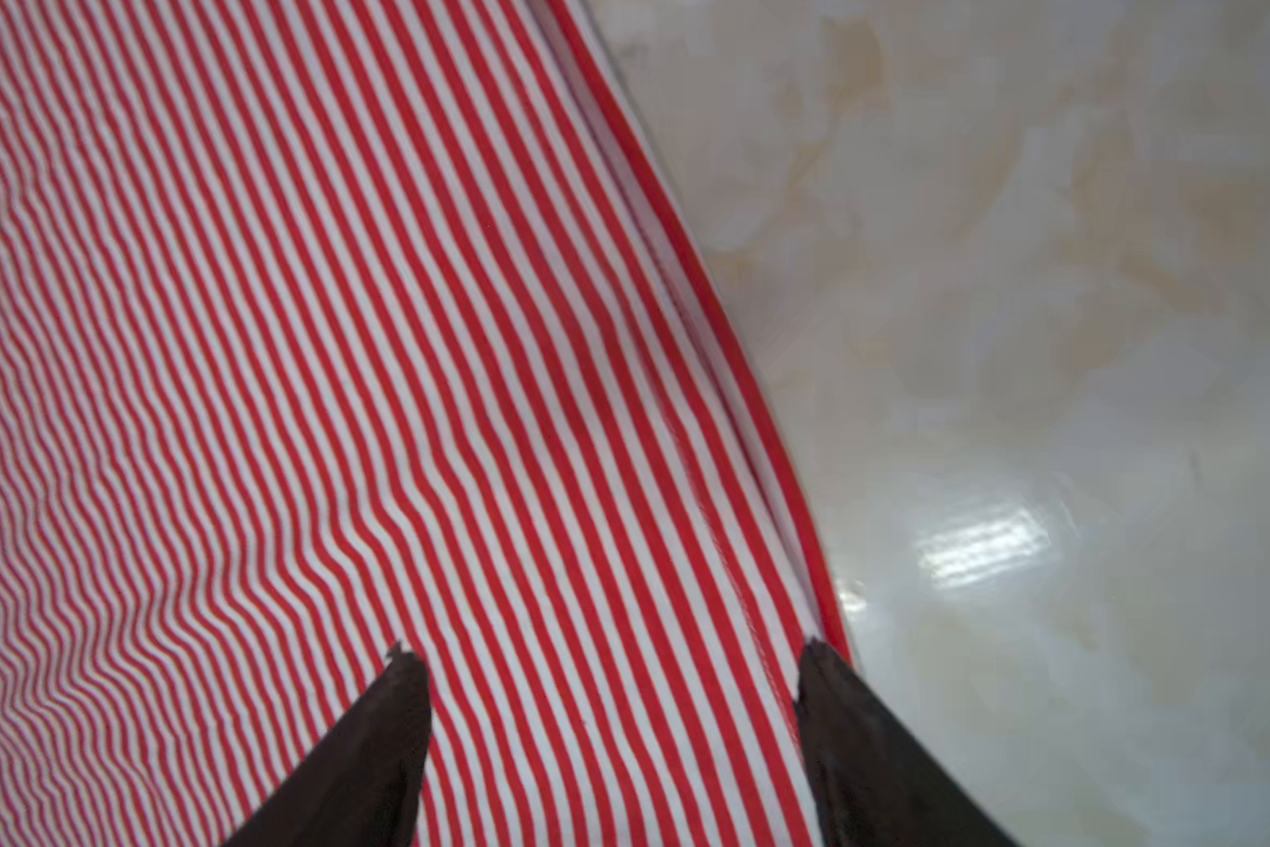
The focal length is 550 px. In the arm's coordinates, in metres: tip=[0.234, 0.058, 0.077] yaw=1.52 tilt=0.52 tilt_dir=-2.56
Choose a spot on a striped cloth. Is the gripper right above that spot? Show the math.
Striped cloth: pixel (304, 382)
Where the gripper would land: (679, 541)
Offset right in the image ≈ -0.130 m
Offset up in the image ≈ 0.040 m
Image right, in the arm's axes = (cos(yaw), sin(yaw)) = (cos(1.52), sin(1.52)) = (0.051, 0.999)
Image up, in the arm's axes = (-sin(yaw), cos(yaw)) = (-0.999, 0.051)
Move = offset right × image right + offset up × image up = -0.130 × (0.051, 0.999) + 0.040 × (-0.999, 0.051) = (-0.047, -0.128) m
New position = tip + move = (0.234, 0.058) + (-0.047, -0.128) = (0.187, -0.070) m
Length of the move = √((-0.047)² + (-0.128)²) = 0.136 m
Lined up (within 0.02 m)? 0.136 ≥ 0.02, so no
